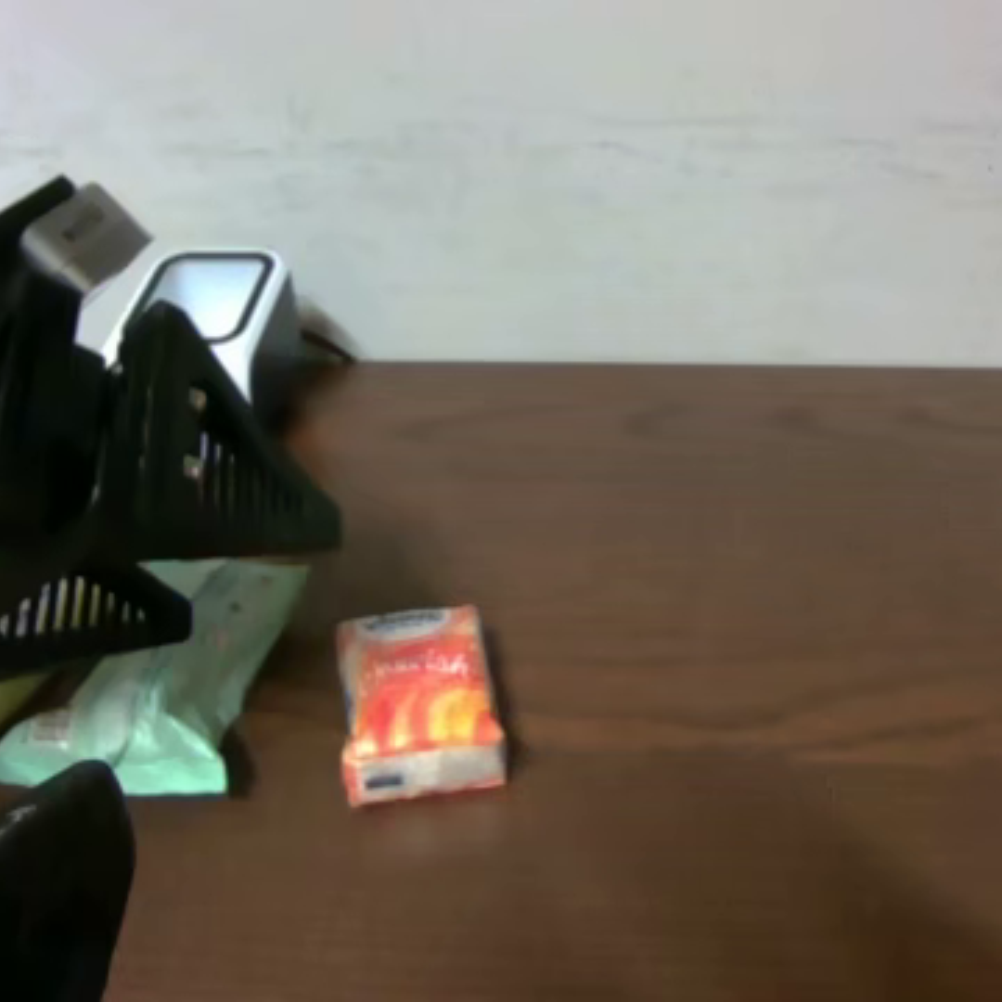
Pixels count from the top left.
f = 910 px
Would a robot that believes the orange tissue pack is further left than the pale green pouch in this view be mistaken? Yes.
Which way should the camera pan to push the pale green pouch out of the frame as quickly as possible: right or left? Right.
